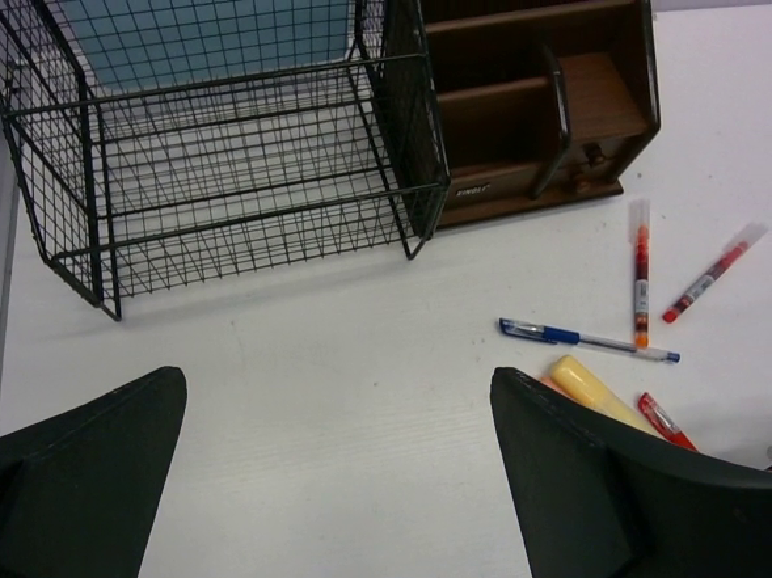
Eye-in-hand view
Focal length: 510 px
<question>Split the photo with one vertical cut so the red pen at pixel <712, 274> and the blue pen at pixel <589, 340> land in different parts: is the red pen at pixel <712, 274> in the right or left part?
A. left
B. right</question>
<answer>B. right</answer>
<question>Trading the positions of the red pen at pixel <712, 274> and the blue pen at pixel <589, 340>, which of them, the red pen at pixel <712, 274> or the blue pen at pixel <589, 340>, moves to the right?
A. the blue pen
B. the red pen</question>
<answer>A. the blue pen</answer>
<question>Suppose a hand presses on the camera-view left side of the yellow highlighter at pixel <594, 392> and shoves it sideways; will the yellow highlighter at pixel <594, 392> go toward the gripper or away from the gripper?
A. toward the gripper
B. away from the gripper</question>
<answer>B. away from the gripper</answer>
